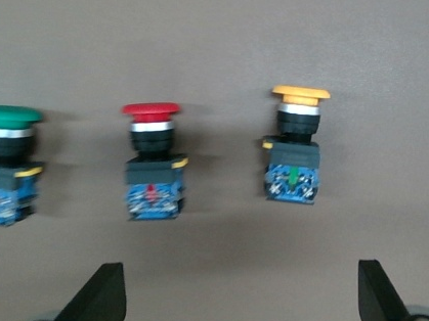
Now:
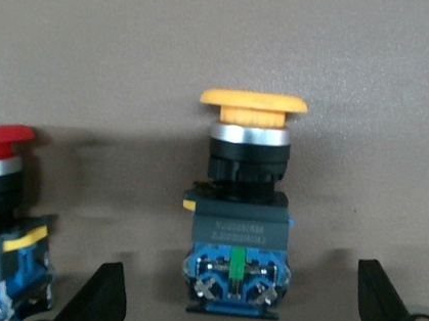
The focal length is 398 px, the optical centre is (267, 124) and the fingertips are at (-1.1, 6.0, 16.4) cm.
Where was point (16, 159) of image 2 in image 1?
[172, 122]
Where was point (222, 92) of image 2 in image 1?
[285, 87]
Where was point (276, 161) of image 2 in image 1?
[313, 123]
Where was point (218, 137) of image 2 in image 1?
[282, 110]
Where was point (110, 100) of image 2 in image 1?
[218, 90]
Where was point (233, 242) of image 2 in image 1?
[291, 164]
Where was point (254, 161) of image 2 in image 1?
[301, 122]
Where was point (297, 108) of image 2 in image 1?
[325, 96]
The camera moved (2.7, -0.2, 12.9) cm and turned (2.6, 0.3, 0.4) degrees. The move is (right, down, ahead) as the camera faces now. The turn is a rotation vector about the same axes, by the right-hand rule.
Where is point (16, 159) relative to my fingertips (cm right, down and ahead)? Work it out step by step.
Same point in image 1: (172, 122)
Lens distortion: small
With the camera's turn undone = (172, 122) rotated by (-2.6, -0.3, -0.4) degrees = (170, 141)
Parallax in x = 170 - 16 = 154 px
Pixels from centre = 170 - 267 = -97 px
Depth = (focal length * move right - pixels from centre * move ahead) / parallax = (398 * 2.7 - (-97) * 12.9) / 154 = (1074.6 - (-1251.3)) / 154 = 2325.9 / 154 = 15.1 cm
Right of the camera = (x - centre x) * depth / focal length = (16 - 267) * 15.1 / 398 = -9.5 cm
Down from the camera = (y - centre y) * depth / focal length = (159 - 124) * 15.1 / 398 = 1.3 cm
Offset = (right, down, depth) - fingertips = (-9.5, 1.3, 15.1) - (-1.1, 6.0, 16.4) = (-8.4, -4.7, -1.3) cm
Between the fingers? no
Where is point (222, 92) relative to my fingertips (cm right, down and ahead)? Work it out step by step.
Same point in image 1: (285, 87)
Lens distortion: small
With the camera's turn undone = (285, 87) rotated by (-2.6, -0.3, -0.4) degrees = (283, 105)
Parallax in x = 283 - 222 = 61 px
Pixels from centre = 283 - 267 = 16 px
Depth = (focal length * move right - pixels from centre * move ahead) / parallax = (398 * 2.7 - 16 * 12.9) / 61 = (1074.6 - 206.4) / 61 = 868.2 / 61 = 14.2 cm
Right of the camera = (x - centre x) * depth / focal length = (222 - 267) * 14.2 / 398 = -1.6 cm
Down from the camera = (y - centre y) * depth / focal length = (92 - 124) * 14.2 / 398 = -1.1 cm
Offset = (right, down, depth) - fingertips = (-1.6, -1.1, 14.2) - (-1.1, 6.0, 16.4) = (-0.5, -7.1, -2.2) cm
Between the fingers? no
